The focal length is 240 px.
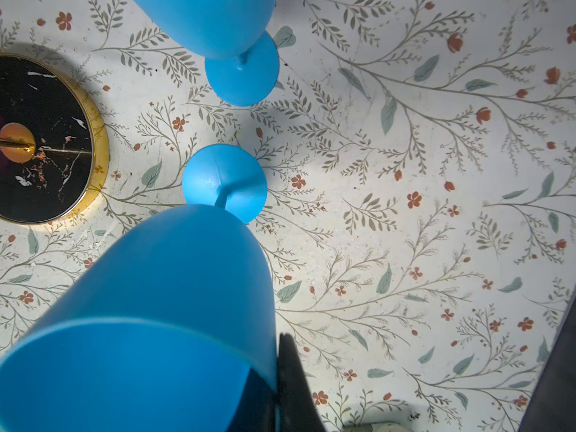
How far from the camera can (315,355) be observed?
0.978 ft

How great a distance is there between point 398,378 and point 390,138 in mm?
269

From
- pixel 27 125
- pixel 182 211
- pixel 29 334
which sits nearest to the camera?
pixel 29 334

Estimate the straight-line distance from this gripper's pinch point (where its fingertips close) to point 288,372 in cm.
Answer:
2.3

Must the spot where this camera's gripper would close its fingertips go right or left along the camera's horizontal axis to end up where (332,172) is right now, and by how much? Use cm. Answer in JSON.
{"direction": "right", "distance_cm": 5.2}

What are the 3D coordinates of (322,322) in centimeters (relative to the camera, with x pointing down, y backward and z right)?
(11.8, -29.2, 4.0)

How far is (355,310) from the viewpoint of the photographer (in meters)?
0.291

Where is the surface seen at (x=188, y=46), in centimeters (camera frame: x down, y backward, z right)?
(-9.0, -13.2, -5.7)

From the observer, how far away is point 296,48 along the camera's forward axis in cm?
24.1

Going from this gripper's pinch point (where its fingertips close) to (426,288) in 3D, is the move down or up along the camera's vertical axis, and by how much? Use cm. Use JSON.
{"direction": "down", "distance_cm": 3.0}

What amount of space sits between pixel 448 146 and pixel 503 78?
0.264 ft

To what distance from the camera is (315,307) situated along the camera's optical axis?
288mm

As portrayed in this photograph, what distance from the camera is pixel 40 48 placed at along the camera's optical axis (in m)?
0.230

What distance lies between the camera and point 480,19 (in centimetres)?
24.5

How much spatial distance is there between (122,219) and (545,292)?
1.603ft

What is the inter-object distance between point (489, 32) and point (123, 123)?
1.255ft

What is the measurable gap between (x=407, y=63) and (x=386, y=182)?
0.113 metres

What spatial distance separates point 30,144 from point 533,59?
0.510 m

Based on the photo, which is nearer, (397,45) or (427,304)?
(397,45)

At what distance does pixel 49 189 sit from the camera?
234 mm

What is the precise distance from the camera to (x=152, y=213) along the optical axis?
0.262 meters

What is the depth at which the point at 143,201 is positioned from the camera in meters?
0.259

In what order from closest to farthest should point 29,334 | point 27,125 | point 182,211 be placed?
1. point 29,334
2. point 182,211
3. point 27,125

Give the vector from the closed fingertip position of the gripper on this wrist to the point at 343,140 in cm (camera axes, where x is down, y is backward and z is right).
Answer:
(-12.4, -16.3, 6.3)

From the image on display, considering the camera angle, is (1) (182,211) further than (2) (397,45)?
No

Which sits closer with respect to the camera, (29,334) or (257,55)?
(29,334)

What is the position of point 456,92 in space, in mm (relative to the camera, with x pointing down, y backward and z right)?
(-119, -255, 172)
